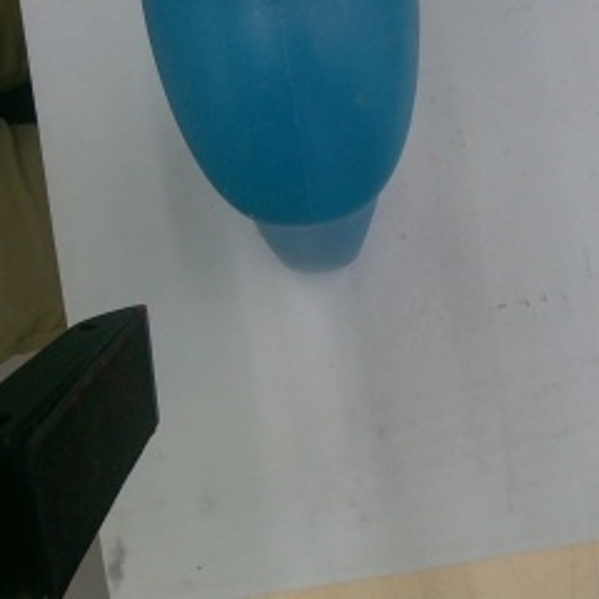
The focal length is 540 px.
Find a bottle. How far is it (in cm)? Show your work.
Position in the image: (290, 113)
Edges: (183, 134), (405, 134)
Apparent size = 405 - 183 = 222 px
Actual size ≈ 4.3 cm
Depth = focal length × actual size / apparent size = 540 × 4.3 / 222 = 10.5 cm
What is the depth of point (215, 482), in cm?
25.6
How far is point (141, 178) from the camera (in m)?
0.26
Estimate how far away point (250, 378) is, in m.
0.26
